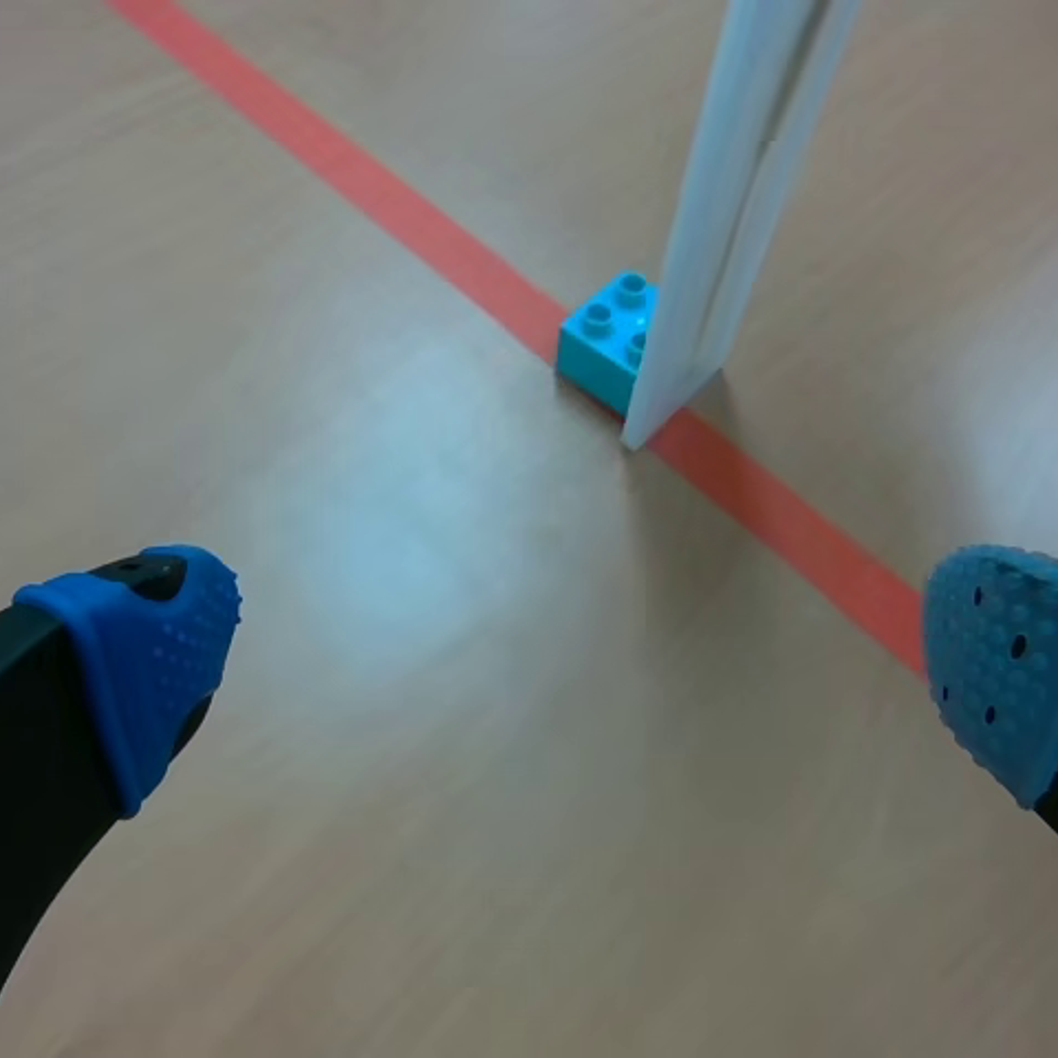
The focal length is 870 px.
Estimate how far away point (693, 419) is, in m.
0.25
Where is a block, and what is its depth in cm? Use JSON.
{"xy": [609, 336], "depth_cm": 24.2}
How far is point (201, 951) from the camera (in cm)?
18.7
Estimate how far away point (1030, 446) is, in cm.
25.6
